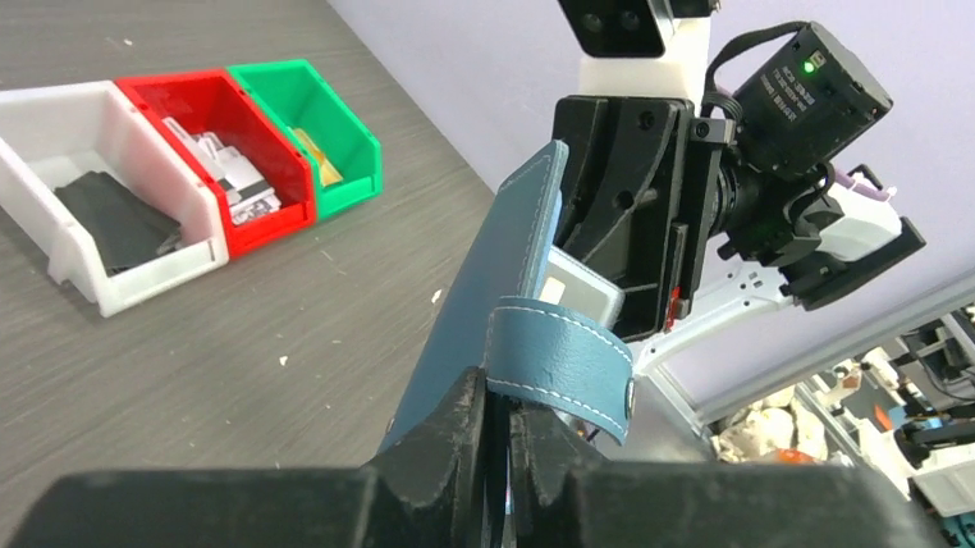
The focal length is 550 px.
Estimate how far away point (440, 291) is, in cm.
73.6
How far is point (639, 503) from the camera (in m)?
0.033
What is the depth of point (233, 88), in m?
0.579
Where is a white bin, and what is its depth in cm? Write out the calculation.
Pixel: (63, 131)
Opposite edges: (31, 236), (151, 127)
Apparent size = √((151 − 31)² + (236 − 127)²) = 162 px
Real size ≈ 13.2 cm
Depth = focal length × real size / apparent size = 550 × 13.2 / 162 = 44.8 cm
